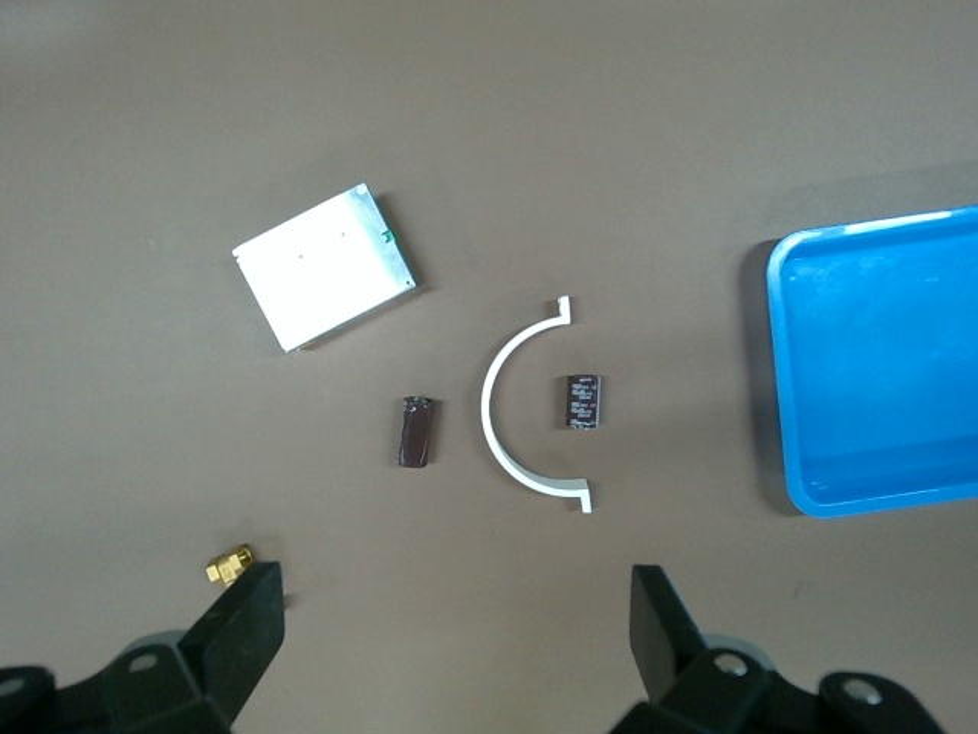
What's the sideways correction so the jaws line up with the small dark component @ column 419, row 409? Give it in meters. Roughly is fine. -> Left: 0.06 m
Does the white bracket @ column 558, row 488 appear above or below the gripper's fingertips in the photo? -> Above
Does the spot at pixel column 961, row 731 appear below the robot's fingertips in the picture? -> Yes
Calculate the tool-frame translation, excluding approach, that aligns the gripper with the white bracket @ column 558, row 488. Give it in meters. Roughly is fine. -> Right: 0.07 m, then down: 0.08 m
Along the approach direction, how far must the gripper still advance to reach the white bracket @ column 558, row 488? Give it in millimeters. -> 377 mm
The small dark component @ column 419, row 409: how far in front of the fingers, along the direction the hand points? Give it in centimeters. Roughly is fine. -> 37 cm
